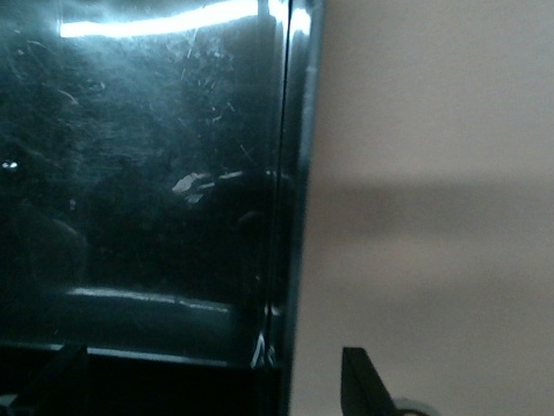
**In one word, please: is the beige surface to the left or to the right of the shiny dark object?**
Right

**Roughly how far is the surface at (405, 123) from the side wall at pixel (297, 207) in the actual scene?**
125 millimeters

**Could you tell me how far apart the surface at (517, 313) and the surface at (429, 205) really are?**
82 millimeters

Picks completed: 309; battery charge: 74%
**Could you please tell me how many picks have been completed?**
309 picks

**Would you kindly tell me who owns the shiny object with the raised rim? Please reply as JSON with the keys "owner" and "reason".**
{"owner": null, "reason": "The photo can't show who owns it, so I can't tell."}

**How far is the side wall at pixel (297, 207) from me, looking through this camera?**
142 millimeters

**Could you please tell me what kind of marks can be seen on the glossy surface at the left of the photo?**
Light scratches and scuffs

